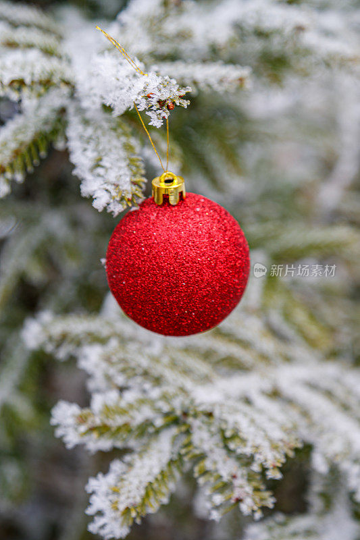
(1) How much jaw opening does the red christmas ball ornament require?
a. 12.9 cm
b. 2.8 cm
c. 1.3 cm
d. 6.0 cm
Solution: d
(2) Give the depth of the gold hanging string near <139, 115> relative to the camera.
a. 37.3 cm
b. 9.1 cm
c. 23.3 cm
d. 14.5 cm
Solution: c
(3) Estimate depth: the red christmas ball ornament.
a. 25.2 cm
b. 100.5 cm
c. 12.6 cm
d. 50.3 cm
Solution: a
